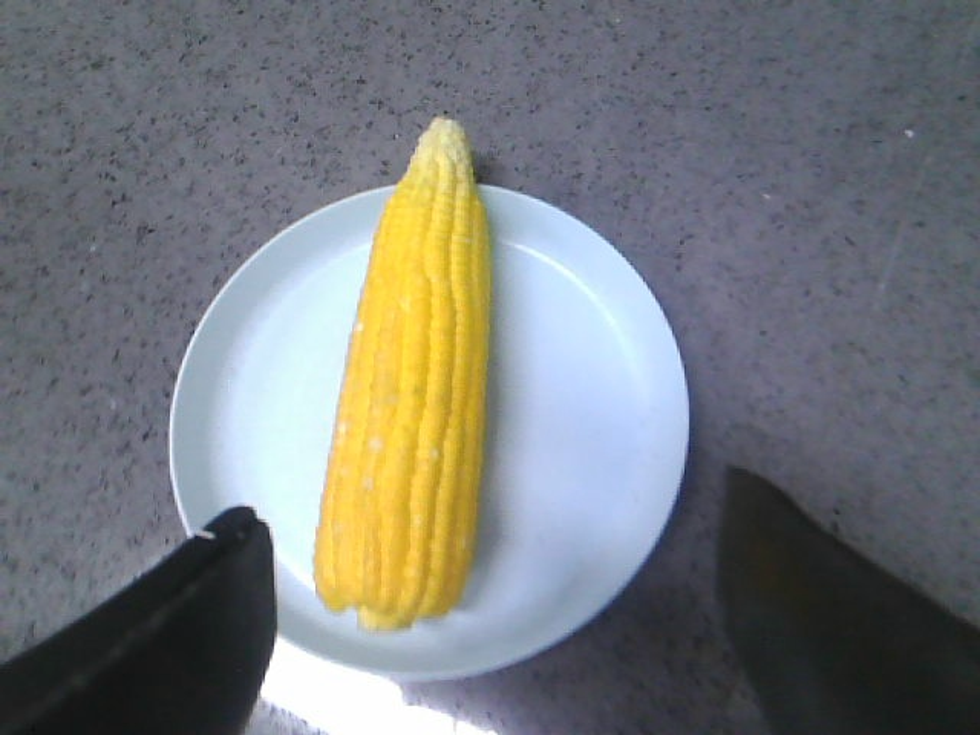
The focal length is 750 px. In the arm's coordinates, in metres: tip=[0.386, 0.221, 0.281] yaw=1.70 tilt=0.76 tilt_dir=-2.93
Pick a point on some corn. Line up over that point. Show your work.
Corn: pixel (395, 532)
Going straight down, the gripper lands at: (537, 614)
Gap right in the picture ≈ -0.040 m
Gap up in the picture ≈ 0.022 m
Picture right, in the arm's axes = (cos(yaw), sin(yaw)) = (cos(1.70), sin(1.70)) = (-0.129, 0.992)
Picture up, in the arm's axes = (-sin(yaw), cos(yaw)) = (-0.992, -0.129)
Move = gap right × picture right + gap up × picture up = -0.040 × (-0.129, 0.992) + 0.022 × (-0.992, -0.129) = (-0.017, -0.043) m
Goal = tip + move = (0.386, 0.221) + (-0.017, -0.043) = (0.369, 0.178) m
Length of the move = √((-0.017)² + (-0.043)²) = 0.046 m
Already lined up (within 0.02 m)? 0.046 ≥ 0.02, so no
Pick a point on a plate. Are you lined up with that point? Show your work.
Plate: pixel (587, 391)
Going straight down, the gripper lands at: (537, 614)
Gap right in the picture ≈ 0.021 m
Gap up in the picture ≈ 0.080 m
Picture right, in the arm's axes = (cos(yaw), sin(yaw)) = (cos(1.70), sin(1.70)) = (-0.129, 0.992)
Picture up, in the arm's axes = (-sin(yaw), cos(yaw)) = (-0.992, -0.129)
Move = gap right × picture right + gap up × picture up = 0.021 × (-0.129, 0.992) + 0.080 × (-0.992, -0.129) = (-0.082, 0.011) m
Goal = tip + move = (0.386, 0.221) + (-0.082, 0.011) = (0.304, 0.232) m
Length of the move = √((-0.082)² + 0.011²) = 0.083 m
Lined up (within 0.02 m)? 0.083 ≥ 0.02, so no
